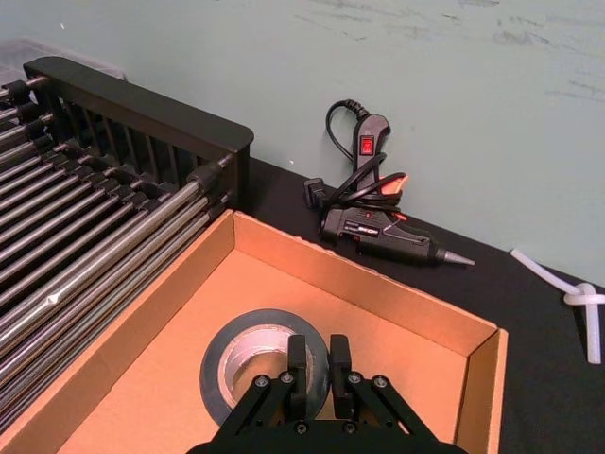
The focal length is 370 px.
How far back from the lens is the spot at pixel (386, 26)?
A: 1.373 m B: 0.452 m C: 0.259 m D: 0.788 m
C: 0.259 m
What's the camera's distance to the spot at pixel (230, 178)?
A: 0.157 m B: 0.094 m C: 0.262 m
C: 0.262 m
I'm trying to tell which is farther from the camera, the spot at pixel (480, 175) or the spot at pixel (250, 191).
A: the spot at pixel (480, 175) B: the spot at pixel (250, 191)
B: the spot at pixel (250, 191)
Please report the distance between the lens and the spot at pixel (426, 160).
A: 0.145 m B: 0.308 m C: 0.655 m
B: 0.308 m
